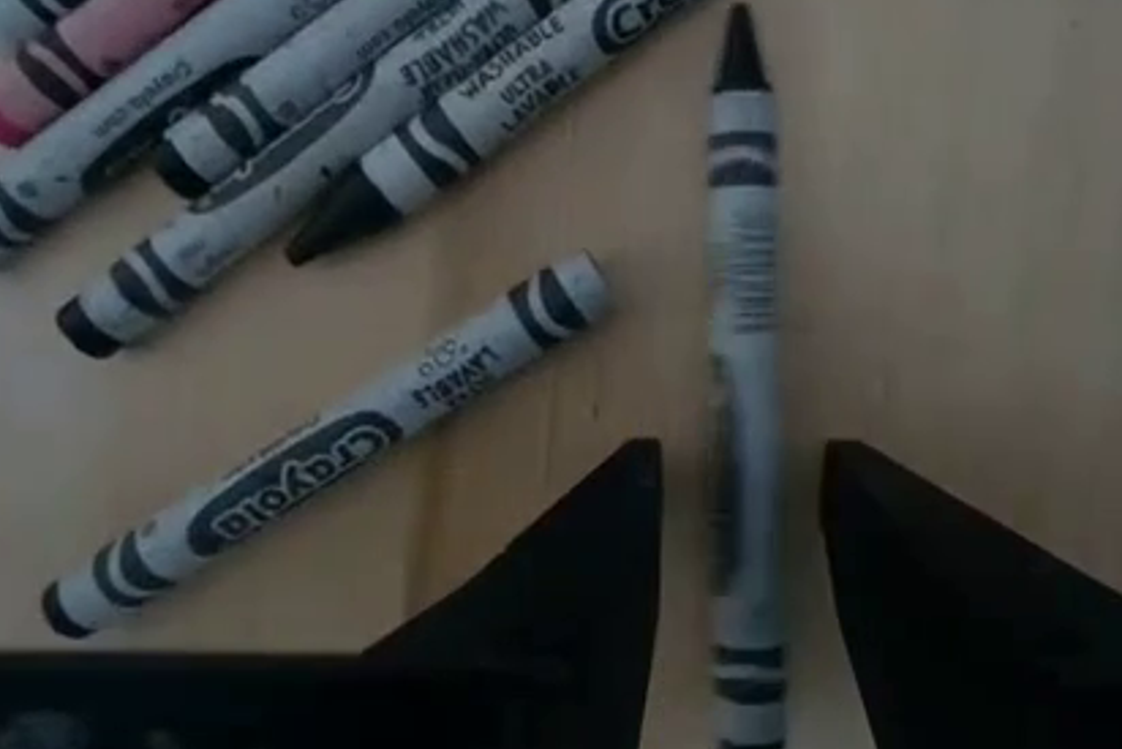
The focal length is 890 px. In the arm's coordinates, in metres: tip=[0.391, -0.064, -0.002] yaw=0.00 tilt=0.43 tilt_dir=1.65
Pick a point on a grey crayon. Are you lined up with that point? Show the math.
Grey crayon: at (559, 300)
Where the gripper would land: (751, 485)
Gap right in the image ≈ -0.023 m
Gap up in the image ≈ 0.022 m
Image right, in the arm's axes = (cos(yaw), sin(yaw)) = (cos(0.00), sin(0.00)) = (1.000, 0.000)
Image up, in the arm's axes = (-sin(yaw), cos(yaw)) = (0.000, 1.000)
Move = gap right × image right + gap up × image up = -0.023 × (1.000, 0.000) + 0.022 × (0.000, 1.000) = (-0.023, 0.022) m
New position = tip + move = (0.391, -0.064) + (-0.023, 0.022) = (0.368, -0.042) m
Length of the move = √((-0.023)² + 0.022²) = 0.032 m
Lined up (within 0.02 m)? 0.032 ≥ 0.02, so no
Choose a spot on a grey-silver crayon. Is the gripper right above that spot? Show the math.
Grey-silver crayon: at (85, 151)
Where the gripper would land: (751, 485)
Gap right in the image ≈ -0.081 m
Gap up in the image ≈ 0.041 m
Image right, in the arm's axes = (cos(yaw), sin(yaw)) = (cos(0.00), sin(0.00)) = (1.000, 0.000)
Image up, in the arm's axes = (-sin(yaw), cos(yaw)) = (0.000, 1.000)
Move = gap right × image right + gap up × image up = -0.081 × (1.000, 0.000) + 0.041 × (0.000, 1.000) = (-0.081, 0.041) m
New position = tip + move = (0.391, -0.064) + (-0.081, 0.041) = (0.310, -0.023) m
Length of the move = √((-0.081)² + 0.041²) = 0.091 m
Lined up (within 0.02 m)? 0.091 ≥ 0.02, so no
